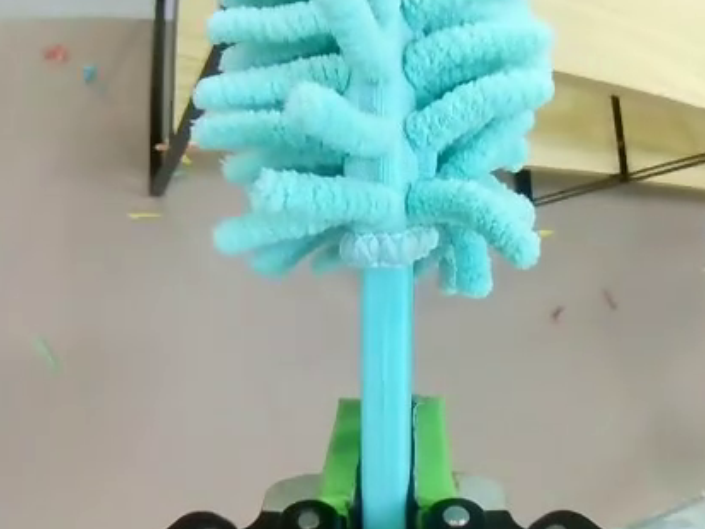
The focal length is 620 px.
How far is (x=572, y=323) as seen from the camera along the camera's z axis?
0.707 meters

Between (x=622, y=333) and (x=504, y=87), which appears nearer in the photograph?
(x=504, y=87)

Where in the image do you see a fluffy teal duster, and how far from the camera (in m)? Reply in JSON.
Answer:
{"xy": [369, 67], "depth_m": 0.099}

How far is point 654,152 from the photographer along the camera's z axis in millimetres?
563

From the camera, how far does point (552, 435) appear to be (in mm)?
687

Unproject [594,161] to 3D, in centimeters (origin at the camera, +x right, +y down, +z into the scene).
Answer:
(22.0, -9.5, 53.0)

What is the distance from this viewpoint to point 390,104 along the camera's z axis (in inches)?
4.03

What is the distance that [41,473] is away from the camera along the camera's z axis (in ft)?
1.578

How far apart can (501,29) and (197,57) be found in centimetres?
33.9

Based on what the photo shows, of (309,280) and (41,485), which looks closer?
(41,485)

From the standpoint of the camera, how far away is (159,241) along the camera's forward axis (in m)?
0.537

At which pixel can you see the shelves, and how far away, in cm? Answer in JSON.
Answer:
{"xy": [651, 17], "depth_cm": 32.1}

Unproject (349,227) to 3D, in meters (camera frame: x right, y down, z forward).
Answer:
(-0.001, -0.006, 0.107)

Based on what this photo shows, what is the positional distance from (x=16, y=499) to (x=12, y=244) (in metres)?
0.226

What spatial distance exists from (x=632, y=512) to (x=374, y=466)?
0.783 meters

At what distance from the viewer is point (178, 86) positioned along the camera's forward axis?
394 mm

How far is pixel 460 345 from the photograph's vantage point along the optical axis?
2.118 ft

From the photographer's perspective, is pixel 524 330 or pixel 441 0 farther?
pixel 524 330

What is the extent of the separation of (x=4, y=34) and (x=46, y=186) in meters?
0.155
